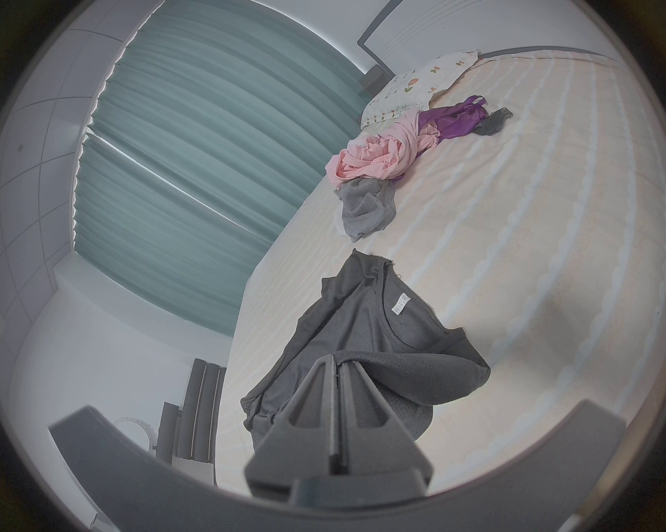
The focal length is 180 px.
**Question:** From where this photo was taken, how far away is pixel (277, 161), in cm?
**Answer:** ~128.4 cm

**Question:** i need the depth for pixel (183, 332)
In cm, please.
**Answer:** ~180.7 cm

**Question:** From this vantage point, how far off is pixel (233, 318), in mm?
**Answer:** ~2112 mm

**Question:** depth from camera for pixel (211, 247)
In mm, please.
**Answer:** ~1560 mm

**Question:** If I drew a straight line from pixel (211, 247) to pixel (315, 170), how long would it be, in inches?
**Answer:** ~48.5 in

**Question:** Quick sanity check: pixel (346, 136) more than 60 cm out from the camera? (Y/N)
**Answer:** Y

